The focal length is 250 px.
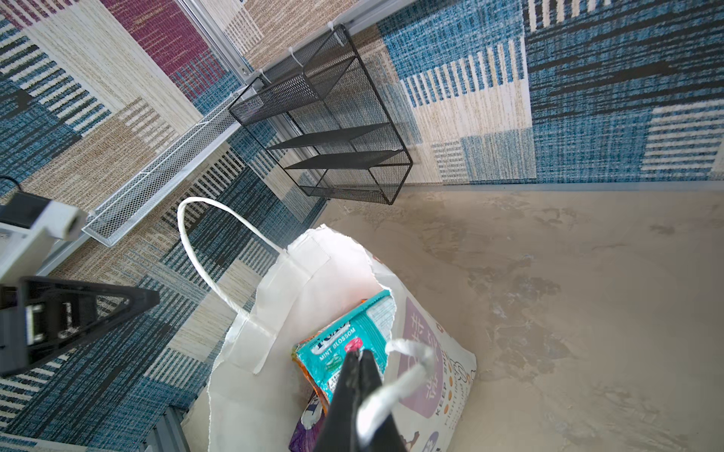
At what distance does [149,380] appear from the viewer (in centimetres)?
61.4

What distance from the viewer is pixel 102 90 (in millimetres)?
521

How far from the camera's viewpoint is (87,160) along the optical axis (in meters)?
0.513

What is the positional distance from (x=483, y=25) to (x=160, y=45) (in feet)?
2.223

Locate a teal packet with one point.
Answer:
[344,344]

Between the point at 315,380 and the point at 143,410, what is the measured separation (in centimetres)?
65.7

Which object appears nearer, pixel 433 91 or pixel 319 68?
pixel 433 91

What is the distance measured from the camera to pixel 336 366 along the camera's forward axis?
0.806 feet

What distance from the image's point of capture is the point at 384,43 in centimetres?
47.3

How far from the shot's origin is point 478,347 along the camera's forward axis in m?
0.375

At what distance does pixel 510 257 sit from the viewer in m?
0.433

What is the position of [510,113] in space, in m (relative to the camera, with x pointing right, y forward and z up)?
(0.273, 0.453, 0.183)

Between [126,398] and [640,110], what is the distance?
1098mm

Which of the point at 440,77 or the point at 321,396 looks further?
the point at 440,77

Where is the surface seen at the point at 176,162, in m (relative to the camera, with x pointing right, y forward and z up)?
(-0.416, 0.583, 0.131)

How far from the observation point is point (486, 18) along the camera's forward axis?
0.373m

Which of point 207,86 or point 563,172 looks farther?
point 207,86

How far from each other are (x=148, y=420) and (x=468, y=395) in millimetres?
751
